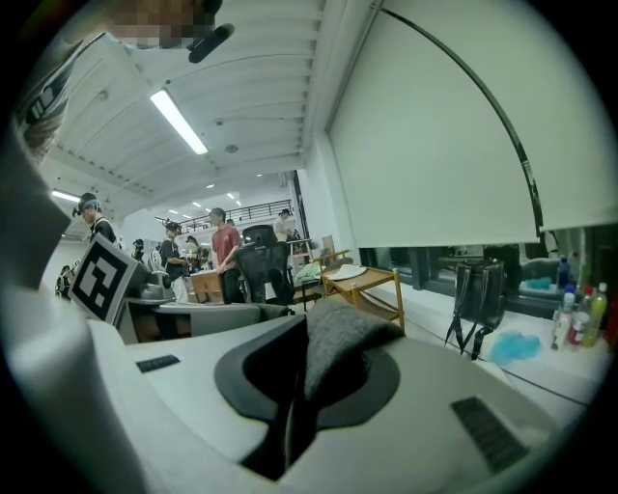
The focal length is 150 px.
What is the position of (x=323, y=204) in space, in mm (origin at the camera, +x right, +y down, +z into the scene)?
(223, -632, 2209)

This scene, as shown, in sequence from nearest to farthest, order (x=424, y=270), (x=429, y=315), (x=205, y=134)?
(x=429, y=315)
(x=424, y=270)
(x=205, y=134)

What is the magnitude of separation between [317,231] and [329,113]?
2108mm

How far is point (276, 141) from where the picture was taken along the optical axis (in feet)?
7.59

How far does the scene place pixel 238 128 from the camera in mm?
1769

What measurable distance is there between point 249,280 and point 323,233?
1.61 meters

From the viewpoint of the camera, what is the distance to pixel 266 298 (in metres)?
1.31

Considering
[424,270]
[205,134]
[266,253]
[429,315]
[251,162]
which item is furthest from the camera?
[251,162]

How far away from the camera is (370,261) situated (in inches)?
73.43

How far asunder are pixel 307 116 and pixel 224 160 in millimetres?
1813

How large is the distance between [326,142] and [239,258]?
1952 millimetres

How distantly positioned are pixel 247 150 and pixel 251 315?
308.6 cm

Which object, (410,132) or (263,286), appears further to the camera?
(263,286)

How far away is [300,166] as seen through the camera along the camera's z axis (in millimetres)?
2906

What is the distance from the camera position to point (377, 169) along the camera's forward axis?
111.8 cm

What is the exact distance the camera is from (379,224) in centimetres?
128.8

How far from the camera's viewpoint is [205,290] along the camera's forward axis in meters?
2.33

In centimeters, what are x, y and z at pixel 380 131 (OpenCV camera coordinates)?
(56.6, -89.9, 91.8)

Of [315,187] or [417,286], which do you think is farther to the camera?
[315,187]

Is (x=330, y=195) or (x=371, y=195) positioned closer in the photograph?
(x=371, y=195)

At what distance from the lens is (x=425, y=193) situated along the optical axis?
0.73 metres

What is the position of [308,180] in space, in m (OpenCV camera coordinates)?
(-0.022, -1.326, 2.879)

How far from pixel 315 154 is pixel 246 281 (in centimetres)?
203.7
